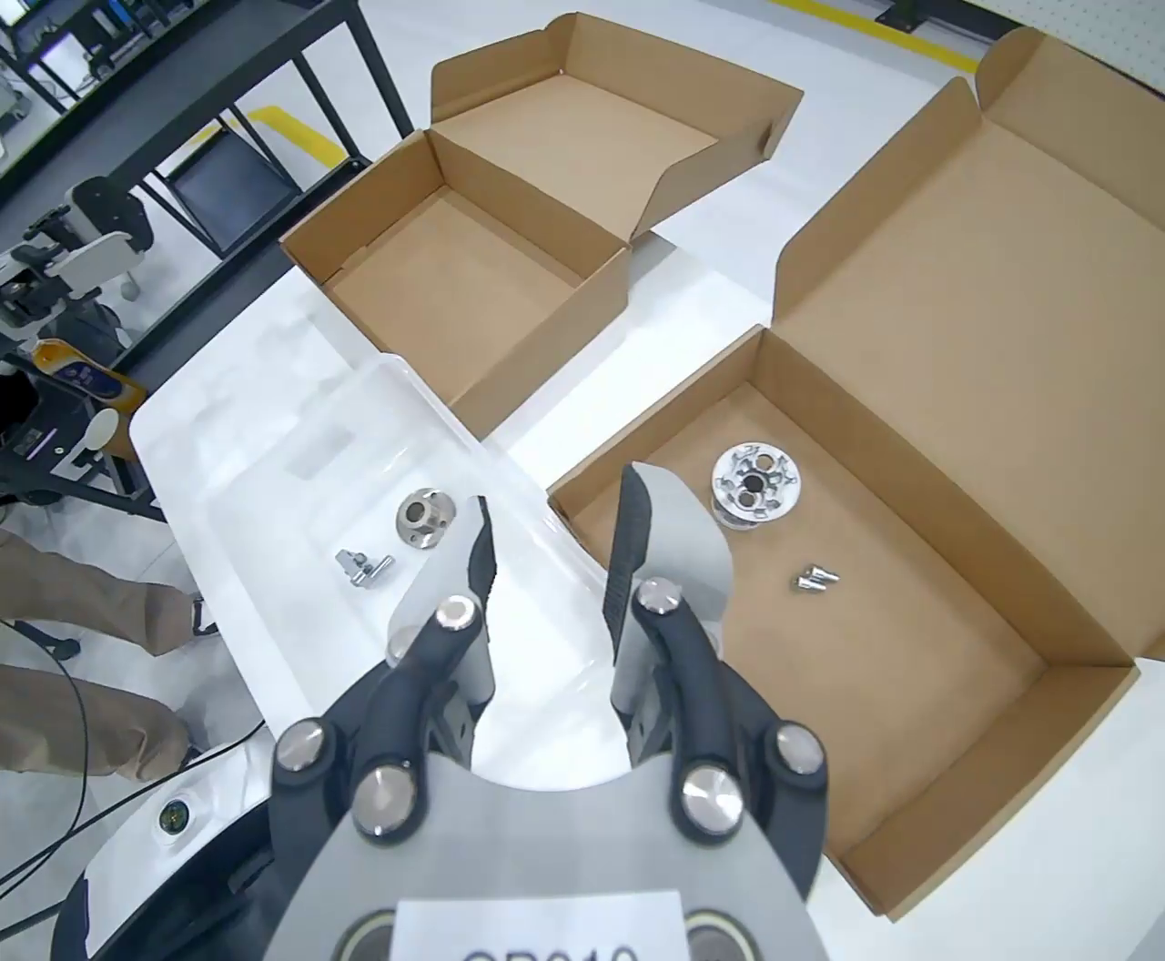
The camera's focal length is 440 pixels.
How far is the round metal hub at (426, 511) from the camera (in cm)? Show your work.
Real span ≈ 5.5 cm
Opposite edges: (408, 543), (439, 490)
Apparent span = √((439 − 408)² + (543 − 490)²) = 61 px
Depth = focal length × real span ÷ apparent span = 440 × 5.5 ÷ 61 = 39.7 cm
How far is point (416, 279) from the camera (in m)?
0.494
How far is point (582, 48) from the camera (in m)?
0.506
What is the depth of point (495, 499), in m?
0.396
